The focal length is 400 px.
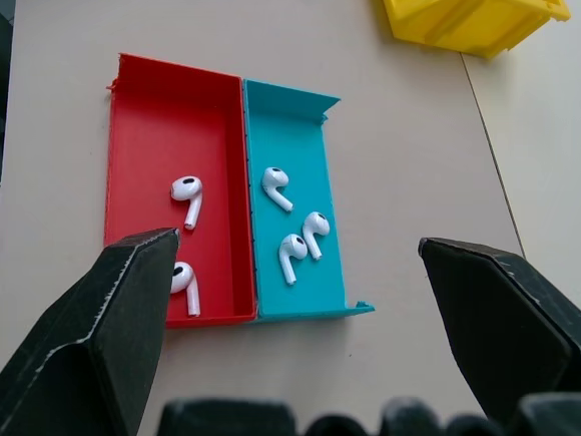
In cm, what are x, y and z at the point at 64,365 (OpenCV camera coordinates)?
(-3.3, 2.2, 5.6)

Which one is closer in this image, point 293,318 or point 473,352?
point 473,352

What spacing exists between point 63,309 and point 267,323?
0.18 metres

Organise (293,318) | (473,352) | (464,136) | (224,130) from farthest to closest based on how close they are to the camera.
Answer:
1. (464,136)
2. (224,130)
3. (293,318)
4. (473,352)

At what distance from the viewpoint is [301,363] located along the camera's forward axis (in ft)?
0.75

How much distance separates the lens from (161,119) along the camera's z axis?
244 mm

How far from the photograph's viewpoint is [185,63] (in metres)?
0.27

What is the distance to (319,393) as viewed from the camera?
0.747 feet

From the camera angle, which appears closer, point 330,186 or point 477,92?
point 330,186

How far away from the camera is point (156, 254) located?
0.277 feet

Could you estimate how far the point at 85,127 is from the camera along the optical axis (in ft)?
0.73

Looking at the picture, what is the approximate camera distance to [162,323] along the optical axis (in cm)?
8.9

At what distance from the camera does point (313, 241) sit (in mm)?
255

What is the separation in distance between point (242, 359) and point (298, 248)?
72mm

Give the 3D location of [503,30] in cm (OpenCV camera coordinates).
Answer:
(20.5, -18.1, 38.8)

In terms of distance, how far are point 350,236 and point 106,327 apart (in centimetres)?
22.7

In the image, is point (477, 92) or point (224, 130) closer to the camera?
point (224, 130)

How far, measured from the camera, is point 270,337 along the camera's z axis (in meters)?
0.23

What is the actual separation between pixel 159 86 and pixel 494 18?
0.31 m

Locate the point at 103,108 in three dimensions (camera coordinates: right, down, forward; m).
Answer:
(-0.112, -0.065, 0.232)

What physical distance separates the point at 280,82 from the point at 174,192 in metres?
0.13

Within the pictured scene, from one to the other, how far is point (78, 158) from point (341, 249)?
17.0cm

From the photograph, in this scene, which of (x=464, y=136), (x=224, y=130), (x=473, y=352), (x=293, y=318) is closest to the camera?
(x=473, y=352)
